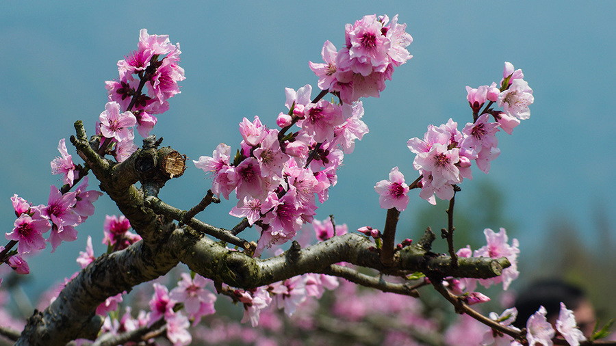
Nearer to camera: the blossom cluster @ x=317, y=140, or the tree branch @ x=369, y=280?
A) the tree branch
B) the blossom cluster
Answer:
B
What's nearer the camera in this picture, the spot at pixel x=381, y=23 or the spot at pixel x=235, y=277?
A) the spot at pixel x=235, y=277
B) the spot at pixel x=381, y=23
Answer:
B
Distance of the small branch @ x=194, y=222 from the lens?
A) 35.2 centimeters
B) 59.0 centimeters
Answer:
B
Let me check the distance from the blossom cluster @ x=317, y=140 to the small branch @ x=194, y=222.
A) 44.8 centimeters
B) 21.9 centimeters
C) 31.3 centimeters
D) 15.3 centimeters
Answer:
D
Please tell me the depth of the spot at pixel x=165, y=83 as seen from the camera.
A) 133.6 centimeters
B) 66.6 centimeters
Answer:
B
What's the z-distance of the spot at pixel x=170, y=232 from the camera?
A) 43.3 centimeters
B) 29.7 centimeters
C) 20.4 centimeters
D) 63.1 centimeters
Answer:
D
